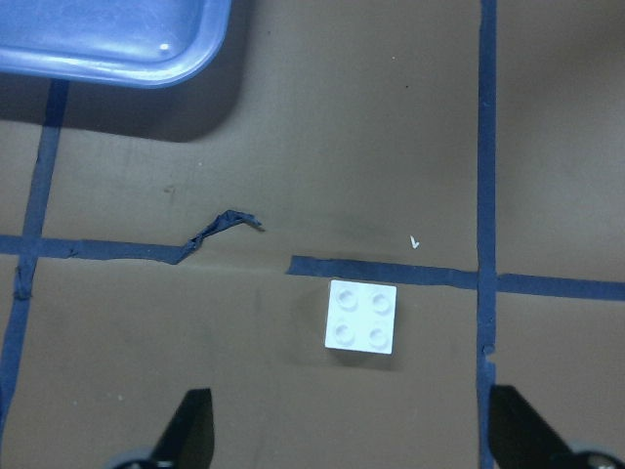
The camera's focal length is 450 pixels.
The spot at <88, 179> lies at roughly 241 millimeters from the camera.
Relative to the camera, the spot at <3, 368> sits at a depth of 223 millimeters.
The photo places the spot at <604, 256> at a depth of 246 millimeters.
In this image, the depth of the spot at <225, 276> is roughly 236 millimeters.
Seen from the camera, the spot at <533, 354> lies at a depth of 235 millimeters.
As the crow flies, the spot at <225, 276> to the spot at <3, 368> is 118 millimeters.
